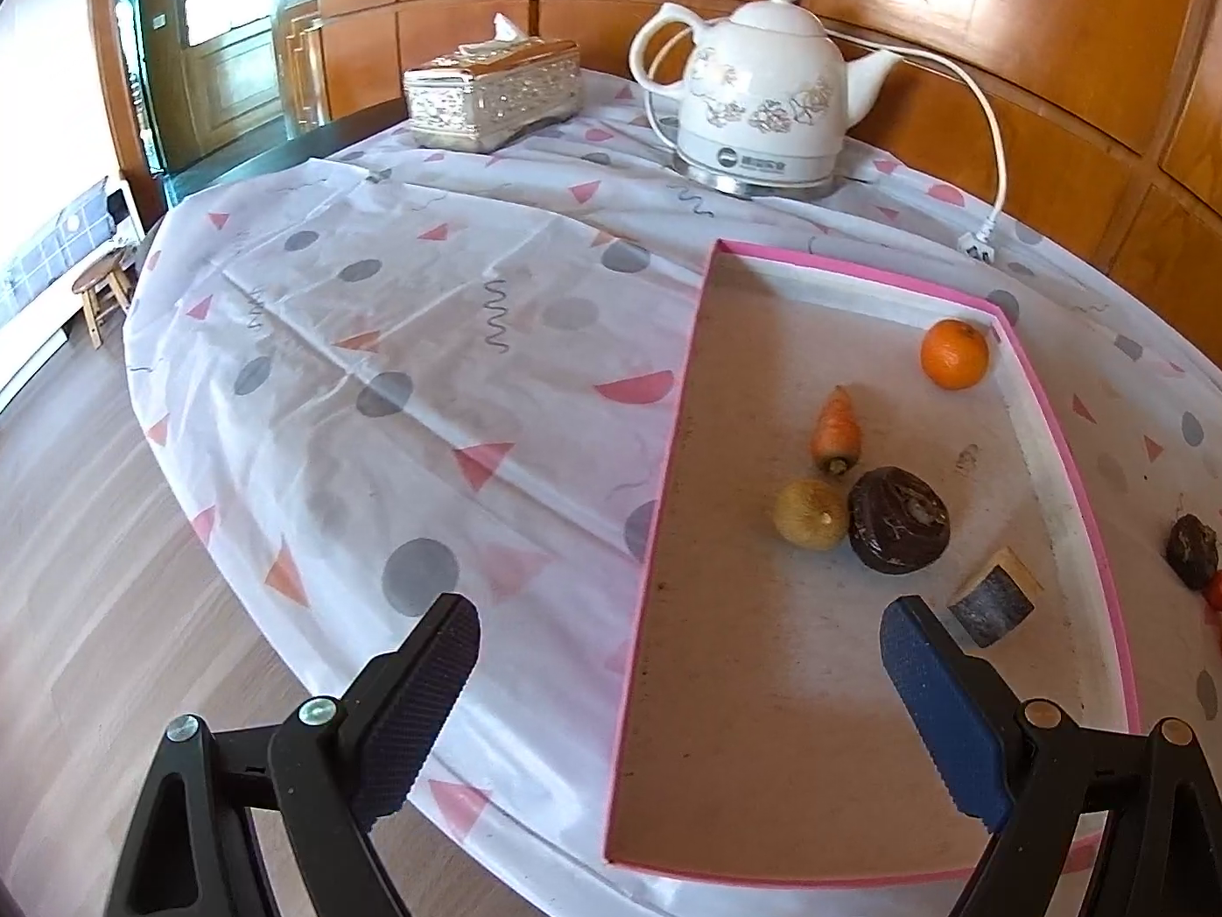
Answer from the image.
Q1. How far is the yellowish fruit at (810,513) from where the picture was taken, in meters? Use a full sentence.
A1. The z-distance from the camera to the yellowish fruit at (810,513) is 0.19m.

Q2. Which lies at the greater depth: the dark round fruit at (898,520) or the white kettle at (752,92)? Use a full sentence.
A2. Of the dark round fruit at (898,520) and the white kettle at (752,92), the one sitting further away is the white kettle.

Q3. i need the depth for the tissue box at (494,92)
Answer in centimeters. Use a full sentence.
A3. Measured from the camera, the tissue box at (494,92) is 43cm away.

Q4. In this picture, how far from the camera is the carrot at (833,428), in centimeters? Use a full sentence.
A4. The carrot at (833,428) has a depth from the camera of 22cm.

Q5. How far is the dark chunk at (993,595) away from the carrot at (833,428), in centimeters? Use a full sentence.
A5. The carrot at (833,428) lies at a distance from the dark chunk at (993,595) of about 10cm.

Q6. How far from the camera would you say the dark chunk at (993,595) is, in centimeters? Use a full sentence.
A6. From the viewpoint of this photo, the dark chunk at (993,595) is 16cm away.

